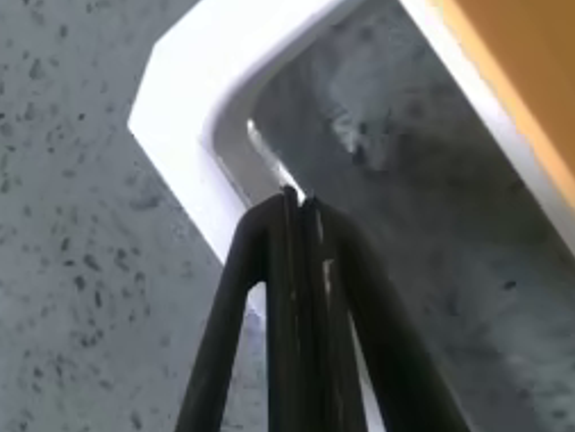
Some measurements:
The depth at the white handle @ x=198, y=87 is 120 mm.
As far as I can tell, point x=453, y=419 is 82 mm from the camera.
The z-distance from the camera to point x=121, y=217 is 172 mm.
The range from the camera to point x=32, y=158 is 175 mm.
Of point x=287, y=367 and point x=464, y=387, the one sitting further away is point x=464, y=387.
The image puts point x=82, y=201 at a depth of 174 mm.
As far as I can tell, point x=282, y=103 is 153 mm from the camera.
